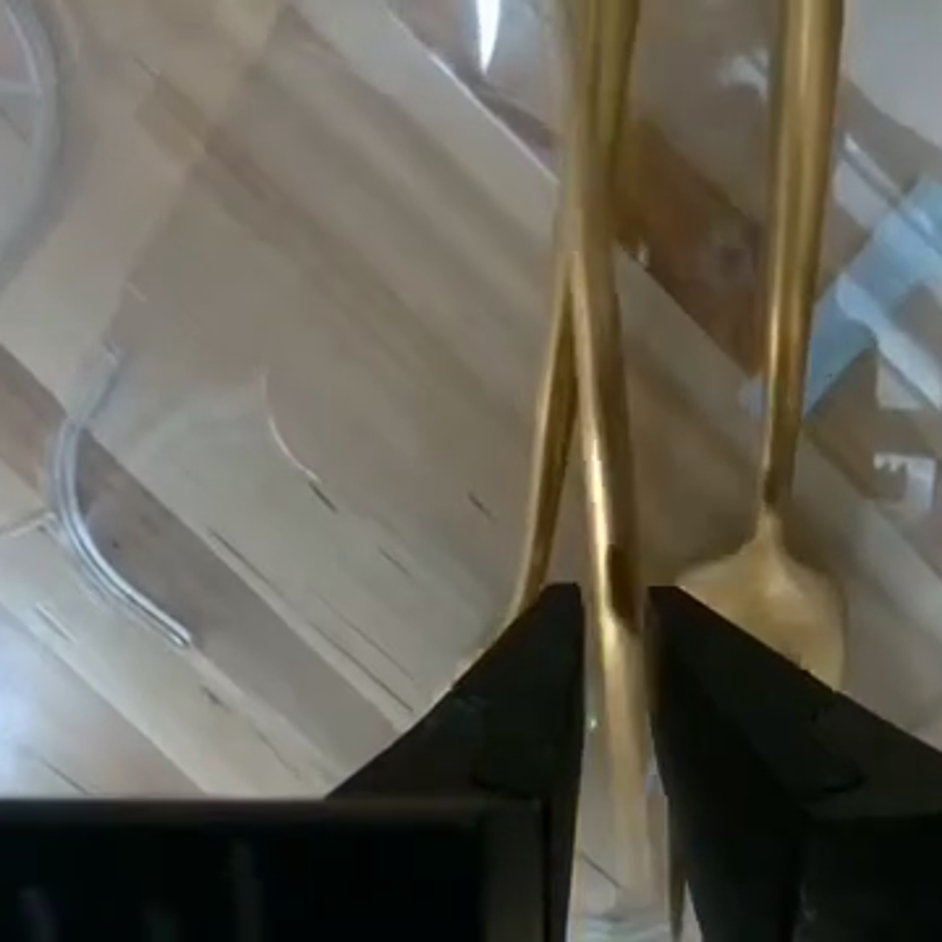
Operator: Compute the lateral displacement of the slim gold utensil at pixel x=757, y=587 from the center of the fingertips.
Robot: Just about 0.022 m to the right.
Operator: Compute the distance along the gripper's forward axis from the finger tips to the slim gold utensil at pixel x=757, y=587.
Robot: Close to 0.020 m.
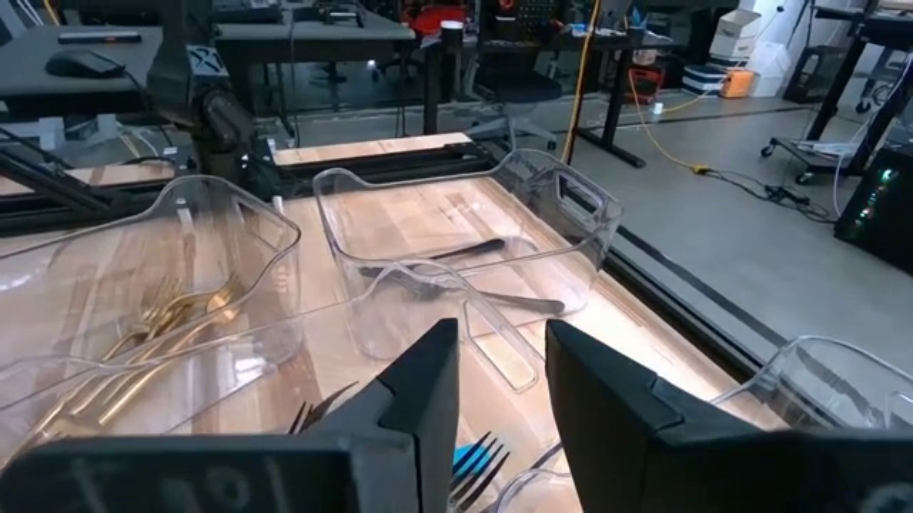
Operator: Compute the lateral displacement of the fork at pixel x=467, y=489 from the center of the fingertips.
Robot: Just about 0.009 m to the left.
Operator: Compute the distance along the gripper's forward axis from the finger tips to the fork at pixel x=467, y=489.
Robot: Close to 0.126 m.
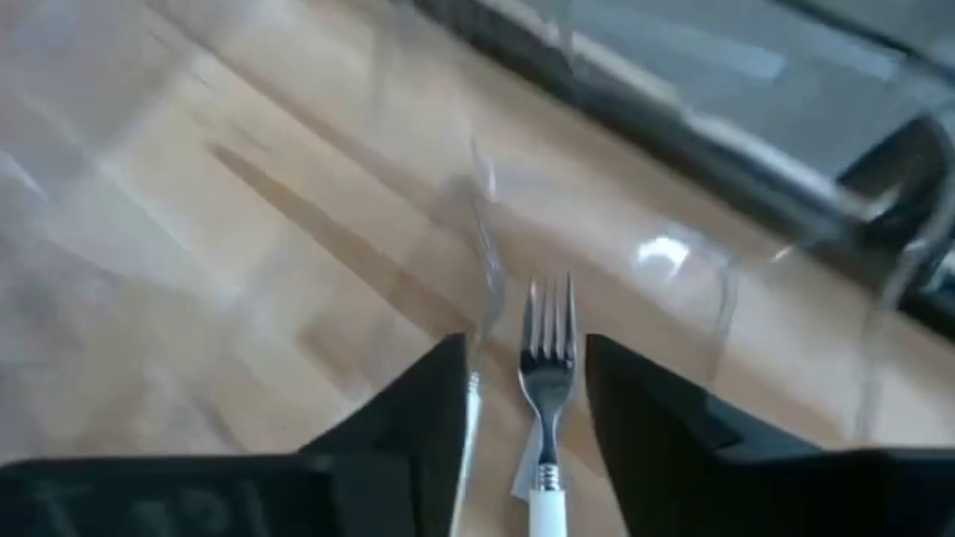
Operator: Compute the lateral displacement of the white handle at pixel x=548, y=513 from the center of the fingertips.
Robot: Just about 0.013 m to the right.
Operator: Compute the distance along the gripper's forward axis from the finger tips to the white handle at pixel x=548, y=513.
Robot: Close to 0.047 m.
